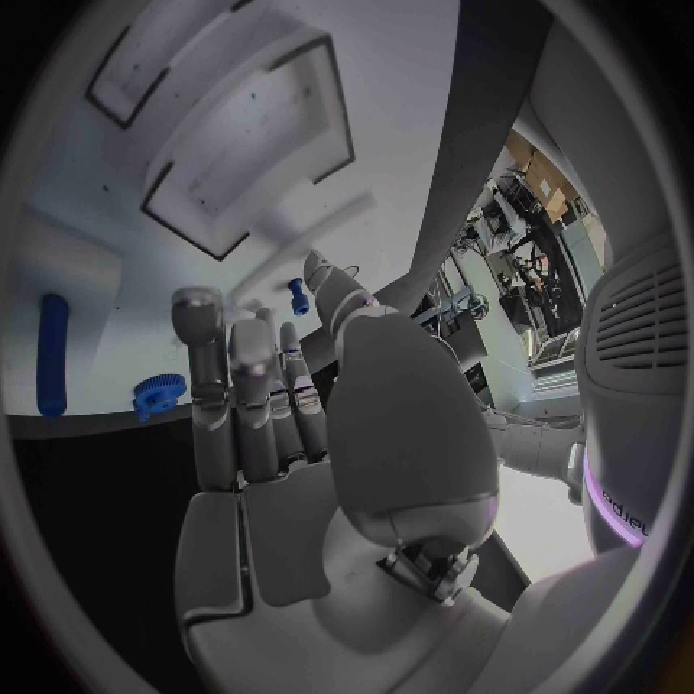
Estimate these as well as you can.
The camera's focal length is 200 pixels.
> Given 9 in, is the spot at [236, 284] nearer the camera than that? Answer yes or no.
yes
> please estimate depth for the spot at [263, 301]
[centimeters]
14.3 cm
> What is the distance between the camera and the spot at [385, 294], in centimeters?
30.8 cm
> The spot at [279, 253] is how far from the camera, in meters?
0.114 m
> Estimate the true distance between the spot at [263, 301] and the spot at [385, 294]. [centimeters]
21.5 cm
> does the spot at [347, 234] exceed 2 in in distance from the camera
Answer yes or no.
yes
